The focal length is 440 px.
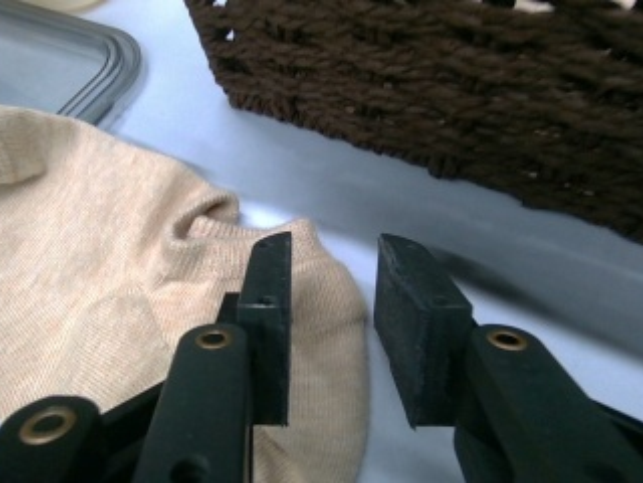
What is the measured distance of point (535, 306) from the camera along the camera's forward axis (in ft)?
0.38

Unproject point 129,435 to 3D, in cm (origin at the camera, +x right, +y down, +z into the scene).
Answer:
(-2.7, 2.8, 6.1)

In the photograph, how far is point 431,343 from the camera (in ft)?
0.24

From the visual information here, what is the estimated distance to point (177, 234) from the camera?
111 mm

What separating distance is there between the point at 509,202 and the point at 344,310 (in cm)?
6.8

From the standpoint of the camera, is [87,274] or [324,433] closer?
[324,433]

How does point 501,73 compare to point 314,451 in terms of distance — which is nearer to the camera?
point 314,451

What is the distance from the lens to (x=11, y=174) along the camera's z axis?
136 mm

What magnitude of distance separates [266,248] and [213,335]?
0.03 meters

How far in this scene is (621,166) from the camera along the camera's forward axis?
10.5 centimetres

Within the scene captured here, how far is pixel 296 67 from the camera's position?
130mm

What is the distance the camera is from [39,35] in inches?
7.64

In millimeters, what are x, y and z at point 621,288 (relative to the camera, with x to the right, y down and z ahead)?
(78, 12, 117)

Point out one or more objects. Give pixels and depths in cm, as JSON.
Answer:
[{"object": "basket wall", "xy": [497, 99], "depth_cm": 10.7}]

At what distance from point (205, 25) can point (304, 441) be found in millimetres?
122

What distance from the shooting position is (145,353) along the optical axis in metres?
0.09

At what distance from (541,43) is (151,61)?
149 mm

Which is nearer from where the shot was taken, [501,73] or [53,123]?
[501,73]
